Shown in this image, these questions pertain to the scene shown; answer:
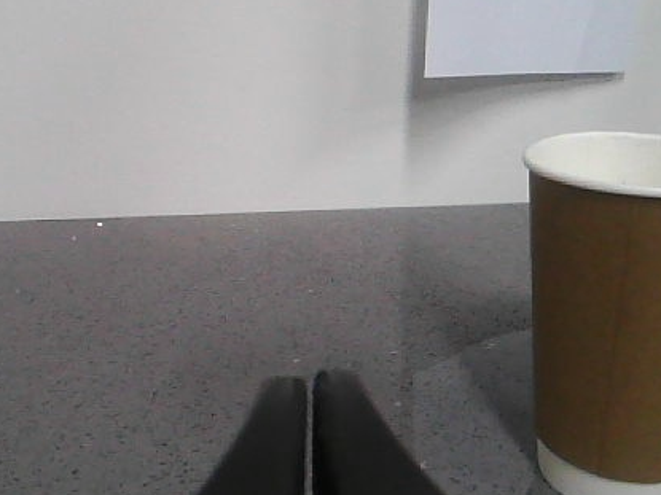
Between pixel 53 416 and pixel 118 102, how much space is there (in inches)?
13.67

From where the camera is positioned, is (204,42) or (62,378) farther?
(204,42)

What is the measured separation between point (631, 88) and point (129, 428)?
0.54 meters

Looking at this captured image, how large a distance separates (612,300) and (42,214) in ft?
1.72

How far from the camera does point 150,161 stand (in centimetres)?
66.5

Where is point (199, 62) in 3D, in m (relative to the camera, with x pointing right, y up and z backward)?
(-0.108, 0.152, -0.643)

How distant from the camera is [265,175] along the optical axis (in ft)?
2.24

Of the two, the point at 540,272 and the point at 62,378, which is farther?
the point at 62,378

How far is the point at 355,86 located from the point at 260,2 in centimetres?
10.5

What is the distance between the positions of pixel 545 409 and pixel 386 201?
407 mm

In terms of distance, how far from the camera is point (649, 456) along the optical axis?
0.951 feet

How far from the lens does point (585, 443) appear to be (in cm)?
29.8

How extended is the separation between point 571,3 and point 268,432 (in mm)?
631

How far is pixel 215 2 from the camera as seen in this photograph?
629mm

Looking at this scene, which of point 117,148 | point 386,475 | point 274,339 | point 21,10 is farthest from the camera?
point 117,148

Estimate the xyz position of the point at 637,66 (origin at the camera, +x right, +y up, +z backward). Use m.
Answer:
(0.263, 0.156, -0.688)

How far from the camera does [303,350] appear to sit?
0.42 meters

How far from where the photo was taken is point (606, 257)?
0.26 meters

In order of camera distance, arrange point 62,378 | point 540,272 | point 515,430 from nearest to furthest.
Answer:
point 540,272, point 515,430, point 62,378

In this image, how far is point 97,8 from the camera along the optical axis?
0.62m

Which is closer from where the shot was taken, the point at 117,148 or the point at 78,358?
the point at 78,358

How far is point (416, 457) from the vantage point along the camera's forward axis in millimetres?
336

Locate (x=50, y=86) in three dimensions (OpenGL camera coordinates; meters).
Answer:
(-0.228, 0.131, -0.633)
